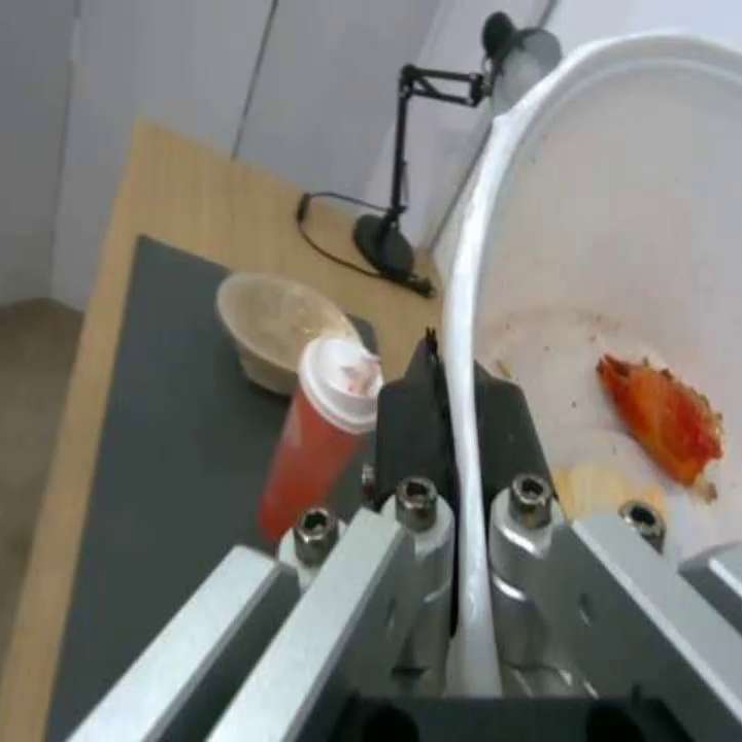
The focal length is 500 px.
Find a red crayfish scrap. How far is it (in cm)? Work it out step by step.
Pixel: (663, 412)
Endpoints: (639, 445), (695, 389)
Size in the image = sqrt((695 - 639)**2 + (445 - 389)**2) = 79 px
Real size ~ 3.5 cm
Distance from the camera = focal length * real size / size in the image = 500 * 3.5 / 79 = 22.2 cm
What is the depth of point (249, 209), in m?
0.932
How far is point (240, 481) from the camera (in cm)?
59.0
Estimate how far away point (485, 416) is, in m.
0.108
